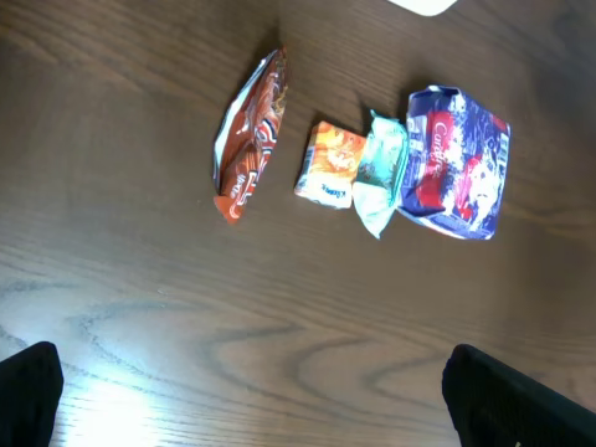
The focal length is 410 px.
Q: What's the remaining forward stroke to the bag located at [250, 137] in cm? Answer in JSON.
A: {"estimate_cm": 30.1}
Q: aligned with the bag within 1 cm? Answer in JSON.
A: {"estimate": false}
